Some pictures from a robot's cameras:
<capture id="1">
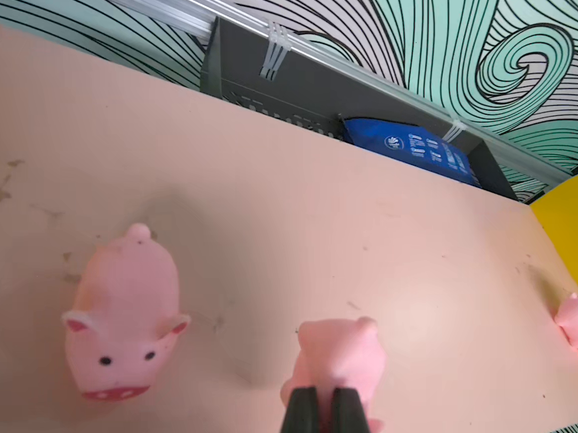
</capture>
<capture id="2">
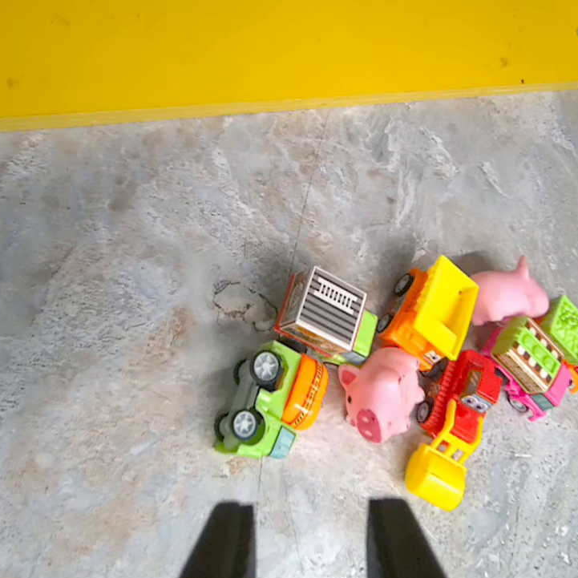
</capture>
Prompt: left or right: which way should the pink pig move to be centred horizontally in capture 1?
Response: Right

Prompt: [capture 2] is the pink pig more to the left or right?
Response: Right

